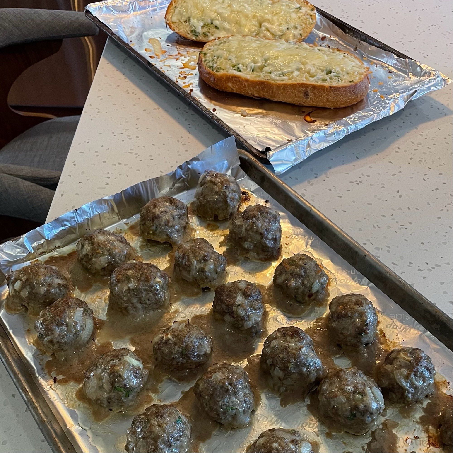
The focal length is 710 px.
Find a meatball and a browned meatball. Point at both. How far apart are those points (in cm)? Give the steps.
Meatball: pixel (349, 400), depth ≈ 52.4 cm
Browned meatball: pixel (226, 394), depth ≈ 52.3 cm
Gap across the image ≈ 9.1 cm
Depth gap = 52.4 - 52.3 = 0.1 cm
Total distance = sqrt(gap across the image^2 + depth gap^2) = sqrt(9.1^2 + 0.1^2) = 9.1 cm
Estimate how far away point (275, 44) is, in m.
0.774
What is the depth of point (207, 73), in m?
0.747
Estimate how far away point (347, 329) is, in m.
0.560
